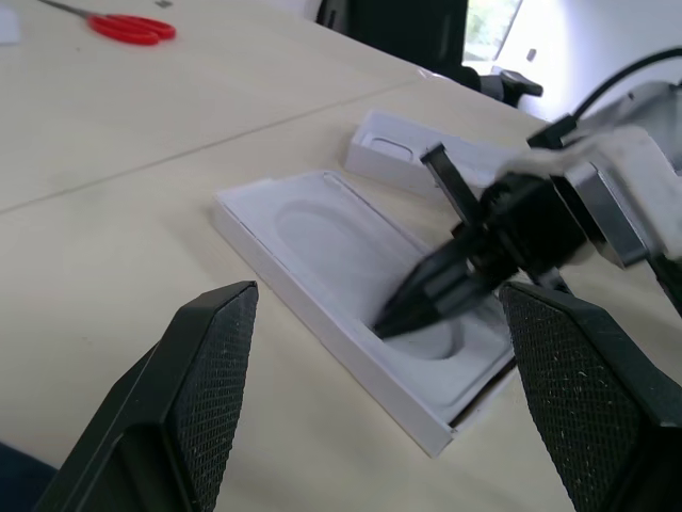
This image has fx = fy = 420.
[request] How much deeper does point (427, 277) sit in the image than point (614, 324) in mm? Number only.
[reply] 135
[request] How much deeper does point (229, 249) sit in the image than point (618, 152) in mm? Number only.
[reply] 100
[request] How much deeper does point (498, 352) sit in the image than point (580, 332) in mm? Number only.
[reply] 137
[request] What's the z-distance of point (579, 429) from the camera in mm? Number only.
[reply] 70
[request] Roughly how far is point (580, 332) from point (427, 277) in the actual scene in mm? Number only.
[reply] 136
